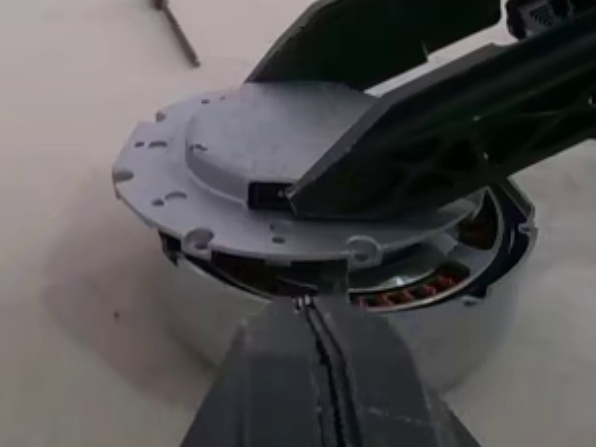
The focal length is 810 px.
distance camera to the motor housing @ (430, 299) = 15.4 cm
the surface at (594, 259) vs the thin dark pin @ (165, 9) farther = the thin dark pin @ (165, 9)
the surface at (255, 362) depth estimate = 7.7 cm
